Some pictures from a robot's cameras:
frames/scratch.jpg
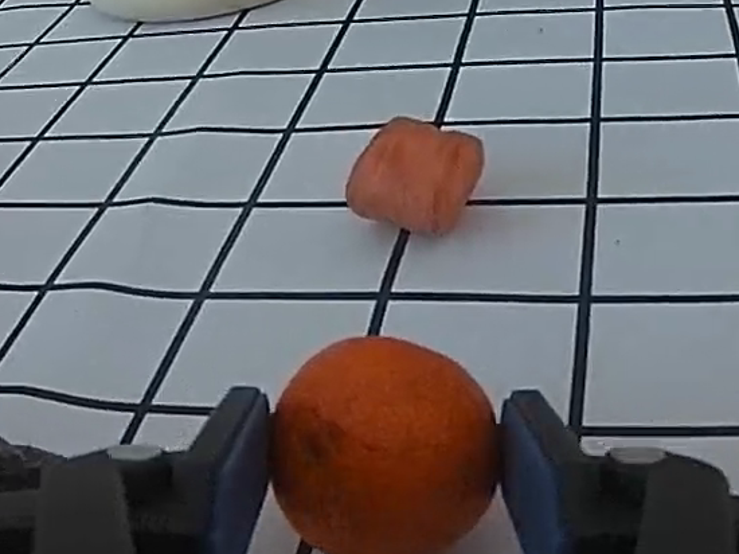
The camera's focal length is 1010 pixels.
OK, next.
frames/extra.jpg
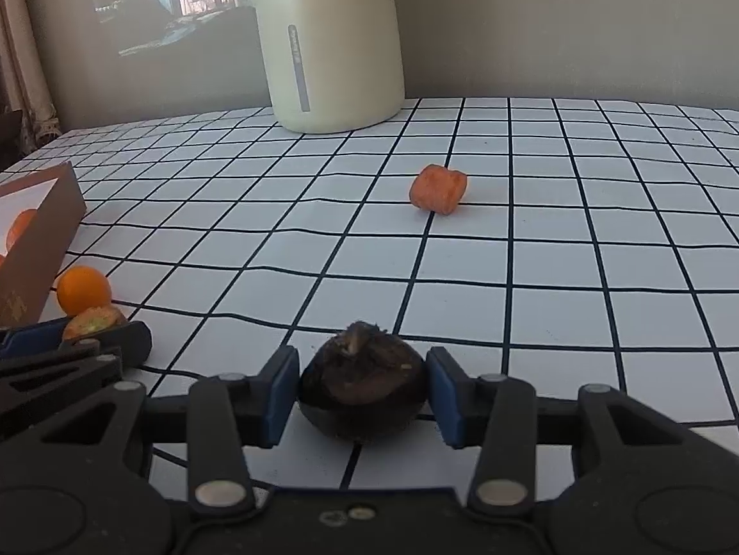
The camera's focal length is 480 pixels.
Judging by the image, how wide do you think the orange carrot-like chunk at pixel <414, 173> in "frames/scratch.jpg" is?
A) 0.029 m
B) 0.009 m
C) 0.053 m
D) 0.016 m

A) 0.029 m

